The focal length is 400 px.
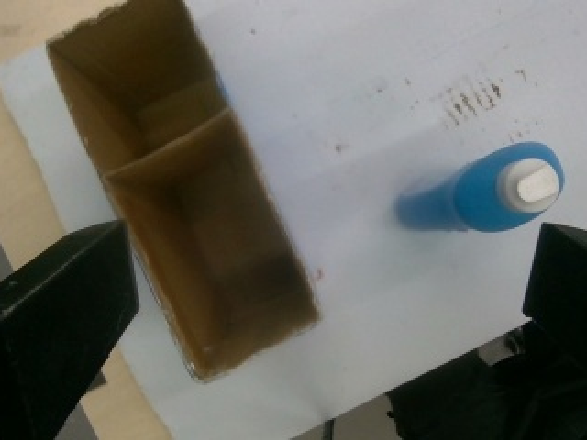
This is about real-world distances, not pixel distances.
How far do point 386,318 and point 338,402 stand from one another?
10.4 cm

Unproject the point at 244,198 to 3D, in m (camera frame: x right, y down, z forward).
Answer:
(-0.051, -0.022, 0.419)

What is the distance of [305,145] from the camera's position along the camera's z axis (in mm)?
425

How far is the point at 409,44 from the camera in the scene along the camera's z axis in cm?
42.6

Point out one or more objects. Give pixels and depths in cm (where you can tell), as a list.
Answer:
- box (186, 220)
- bottle (496, 189): 24.9 cm

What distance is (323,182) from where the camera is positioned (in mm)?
425

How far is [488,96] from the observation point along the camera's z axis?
16.77 inches

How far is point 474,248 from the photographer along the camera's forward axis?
0.426m

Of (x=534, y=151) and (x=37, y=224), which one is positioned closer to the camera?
(x=534, y=151)

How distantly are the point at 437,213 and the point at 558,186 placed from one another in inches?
3.74

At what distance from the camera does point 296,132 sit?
1.394 feet

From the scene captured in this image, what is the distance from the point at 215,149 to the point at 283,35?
17.0 cm

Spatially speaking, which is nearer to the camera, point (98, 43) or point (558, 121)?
point (98, 43)

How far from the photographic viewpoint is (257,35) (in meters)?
0.425

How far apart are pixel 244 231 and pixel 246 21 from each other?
22.6 cm

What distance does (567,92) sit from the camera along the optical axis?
426 millimetres

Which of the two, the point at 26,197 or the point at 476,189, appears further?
the point at 26,197

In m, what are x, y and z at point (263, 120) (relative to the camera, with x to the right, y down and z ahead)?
(-0.032, -0.107, 0.425)
